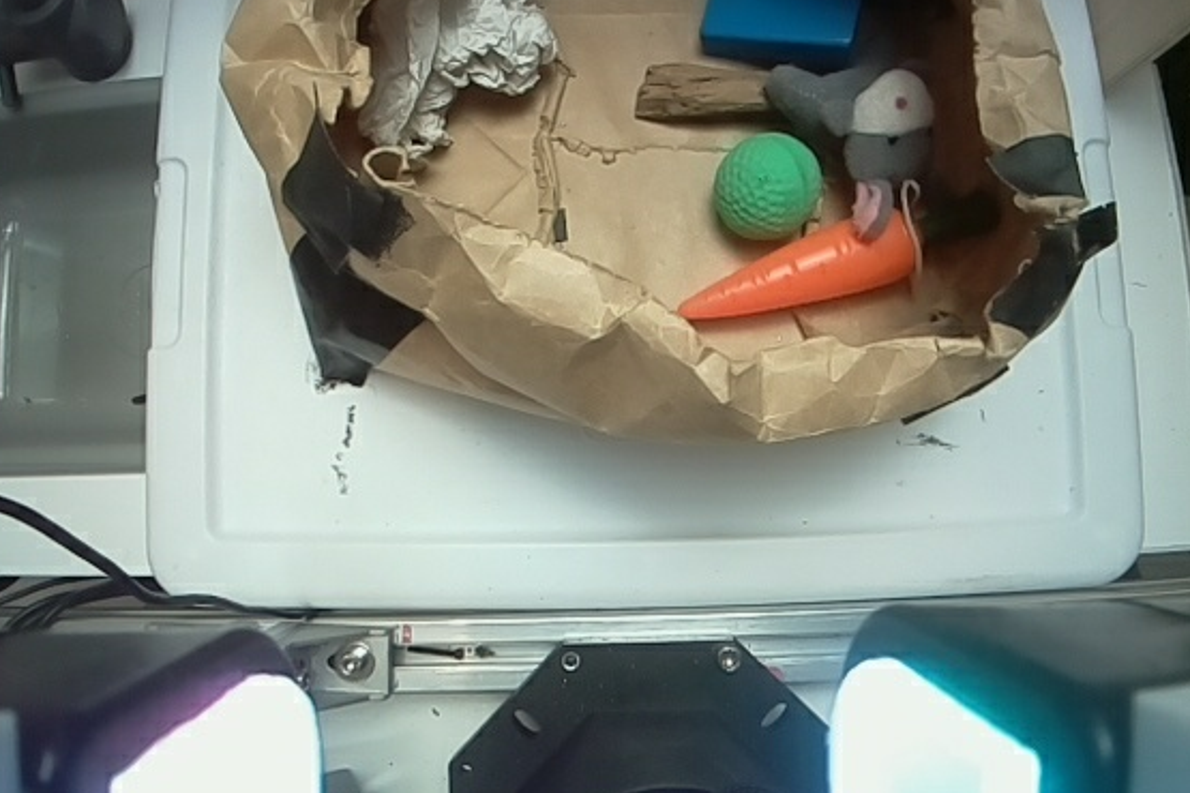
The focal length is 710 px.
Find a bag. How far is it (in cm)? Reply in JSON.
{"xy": [515, 273], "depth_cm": 19.4}
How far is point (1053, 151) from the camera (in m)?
0.20
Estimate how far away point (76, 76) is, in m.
0.32
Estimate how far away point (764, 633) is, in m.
0.29
